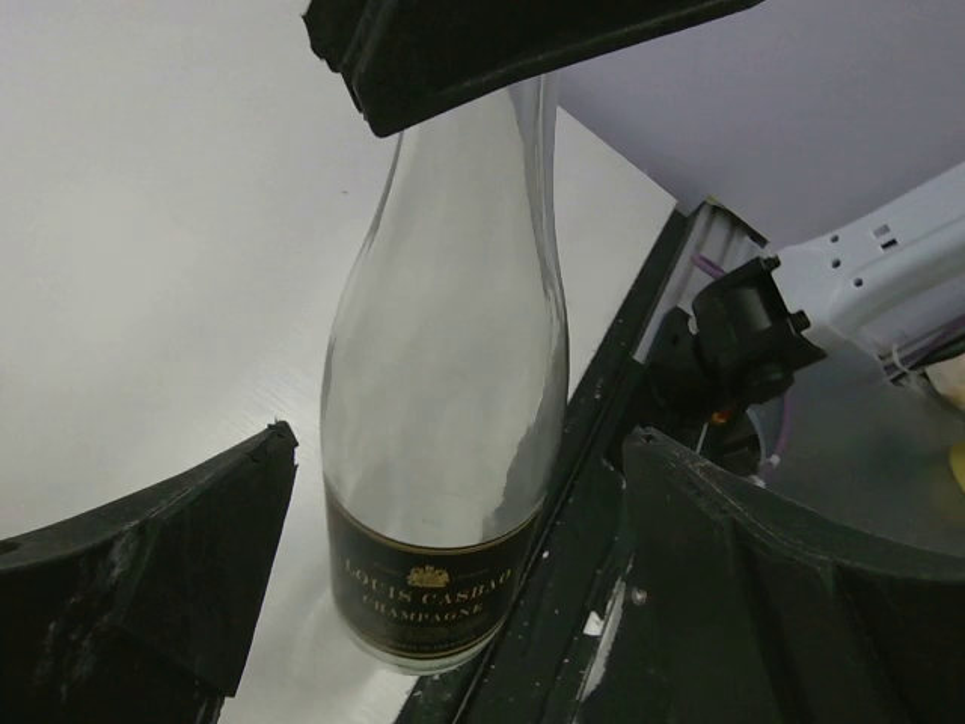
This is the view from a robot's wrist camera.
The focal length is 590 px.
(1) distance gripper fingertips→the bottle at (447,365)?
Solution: Around 20 mm.
